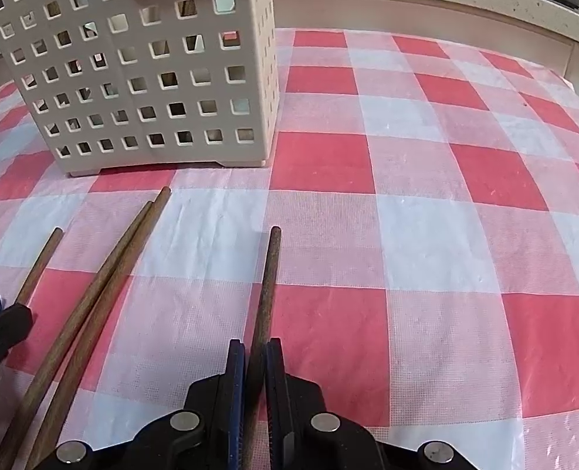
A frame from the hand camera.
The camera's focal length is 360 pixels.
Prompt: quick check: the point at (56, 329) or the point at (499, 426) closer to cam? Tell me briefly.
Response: The point at (499, 426), by the look of it.

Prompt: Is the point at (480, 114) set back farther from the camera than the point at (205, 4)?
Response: Yes

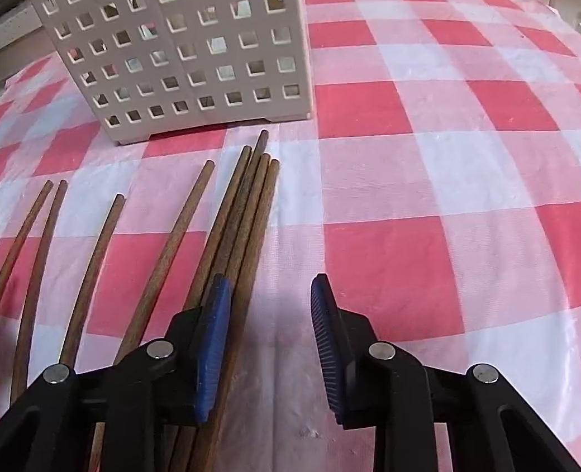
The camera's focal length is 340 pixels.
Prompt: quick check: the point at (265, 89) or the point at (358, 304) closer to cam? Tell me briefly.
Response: The point at (358, 304), by the look of it.

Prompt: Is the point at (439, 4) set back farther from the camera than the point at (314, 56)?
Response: Yes

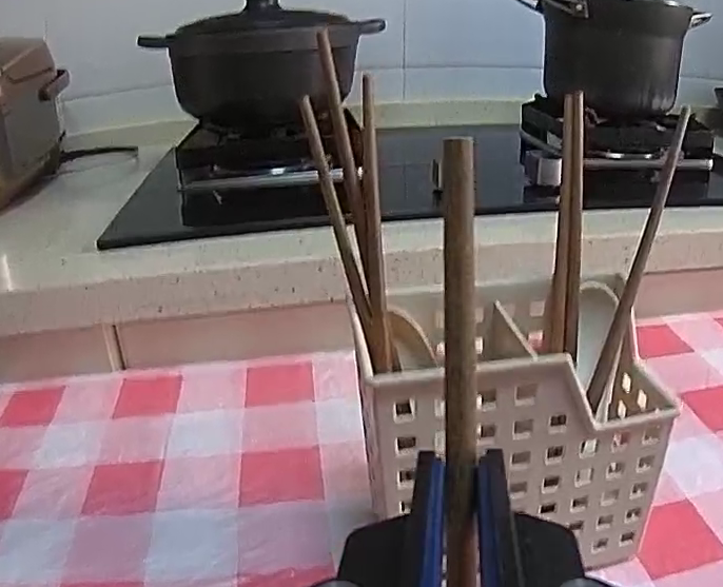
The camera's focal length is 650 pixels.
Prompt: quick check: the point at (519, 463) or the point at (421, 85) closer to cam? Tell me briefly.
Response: The point at (519, 463), by the look of it.

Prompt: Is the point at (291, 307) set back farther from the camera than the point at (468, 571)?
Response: Yes

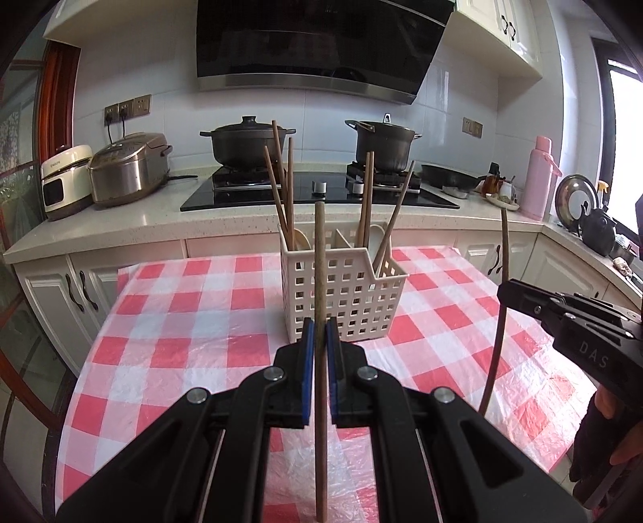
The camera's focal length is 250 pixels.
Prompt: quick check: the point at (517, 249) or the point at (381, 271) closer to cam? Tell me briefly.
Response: The point at (381, 271), by the look of it.

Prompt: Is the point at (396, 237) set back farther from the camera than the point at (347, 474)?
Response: Yes

